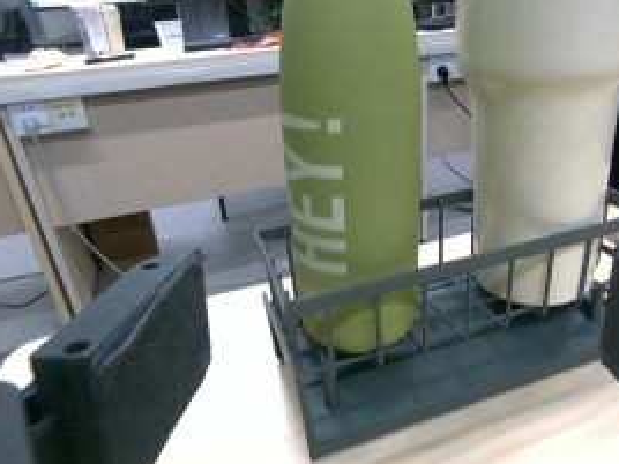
Question: Which is closer: the spot at pixel (597, 56), the spot at pixel (42, 245)?
Answer: spot at pixel (597, 56)

Question: What is the distance between the camera and the spot at pixel (102, 354)? I need it in mm. Digits only.
Answer: 68

Question: Straight-line distance, the spot at pixel (42, 245) to the spot at pixel (174, 109)? I need it in mm. Digits only.
Answer: 552

